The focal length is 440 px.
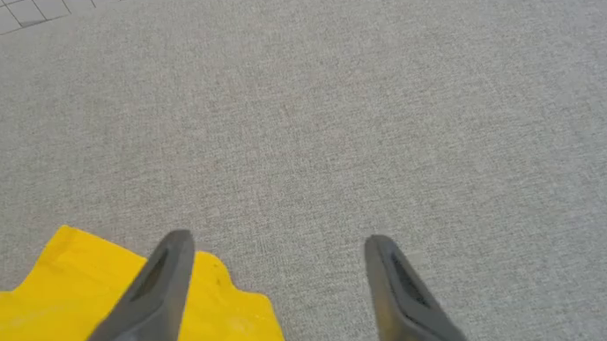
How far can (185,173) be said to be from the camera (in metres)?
0.209

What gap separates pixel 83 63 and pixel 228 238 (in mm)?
169

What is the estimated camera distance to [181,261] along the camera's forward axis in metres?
0.091

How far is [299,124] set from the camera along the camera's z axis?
223 millimetres

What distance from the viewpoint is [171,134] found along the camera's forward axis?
224 millimetres

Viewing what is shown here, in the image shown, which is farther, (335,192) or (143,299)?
(335,192)

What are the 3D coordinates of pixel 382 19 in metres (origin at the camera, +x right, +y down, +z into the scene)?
(0.047, -0.089, 0.268)

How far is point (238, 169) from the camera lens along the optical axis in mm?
209

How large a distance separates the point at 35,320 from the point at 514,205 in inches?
7.86

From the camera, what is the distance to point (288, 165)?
0.209 meters

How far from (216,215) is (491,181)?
0.124 metres

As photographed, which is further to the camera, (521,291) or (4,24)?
(4,24)

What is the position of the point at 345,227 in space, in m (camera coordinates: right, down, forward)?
(0.018, 0.025, 0.189)

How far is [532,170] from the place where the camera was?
205mm

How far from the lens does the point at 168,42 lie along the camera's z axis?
0.274 metres

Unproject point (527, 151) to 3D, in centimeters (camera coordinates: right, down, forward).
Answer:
(10.3, -0.8, 21.0)

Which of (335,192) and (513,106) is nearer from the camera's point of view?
(335,192)

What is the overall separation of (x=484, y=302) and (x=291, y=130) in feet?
0.379

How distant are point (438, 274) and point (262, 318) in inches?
2.88

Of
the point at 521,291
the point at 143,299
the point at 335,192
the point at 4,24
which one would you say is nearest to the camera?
the point at 143,299

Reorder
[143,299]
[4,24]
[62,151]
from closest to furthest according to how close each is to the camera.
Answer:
[143,299]
[62,151]
[4,24]

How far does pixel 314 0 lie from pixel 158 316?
0.252m

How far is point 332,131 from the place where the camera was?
0.721 feet
